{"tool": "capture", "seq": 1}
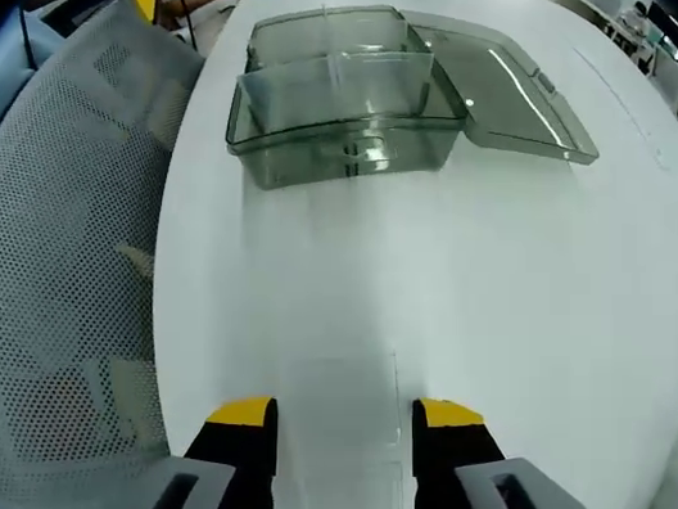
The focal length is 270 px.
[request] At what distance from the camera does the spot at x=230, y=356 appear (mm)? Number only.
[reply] 129
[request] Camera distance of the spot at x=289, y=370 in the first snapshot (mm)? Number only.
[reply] 124
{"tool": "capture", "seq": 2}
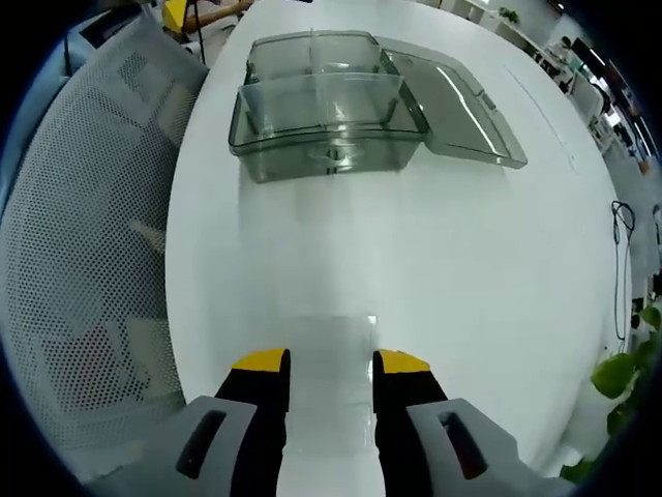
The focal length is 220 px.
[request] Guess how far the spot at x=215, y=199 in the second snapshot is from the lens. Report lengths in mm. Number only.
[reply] 144
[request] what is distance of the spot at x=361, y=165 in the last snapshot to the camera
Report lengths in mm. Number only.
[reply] 138
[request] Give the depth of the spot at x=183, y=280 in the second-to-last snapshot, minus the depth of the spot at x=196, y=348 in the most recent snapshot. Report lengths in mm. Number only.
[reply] 22
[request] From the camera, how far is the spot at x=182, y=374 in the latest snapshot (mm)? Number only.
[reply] 118
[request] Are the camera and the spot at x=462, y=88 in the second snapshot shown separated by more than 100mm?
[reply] yes
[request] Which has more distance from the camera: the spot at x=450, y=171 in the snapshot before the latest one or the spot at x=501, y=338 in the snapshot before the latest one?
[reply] spot at x=450, y=171 in the snapshot before the latest one
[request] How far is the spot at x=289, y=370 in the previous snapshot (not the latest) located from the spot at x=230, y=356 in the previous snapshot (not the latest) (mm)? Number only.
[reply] 34
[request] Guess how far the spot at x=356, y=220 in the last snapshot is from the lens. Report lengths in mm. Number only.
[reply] 142
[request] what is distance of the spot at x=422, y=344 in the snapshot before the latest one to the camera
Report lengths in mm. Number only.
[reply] 122
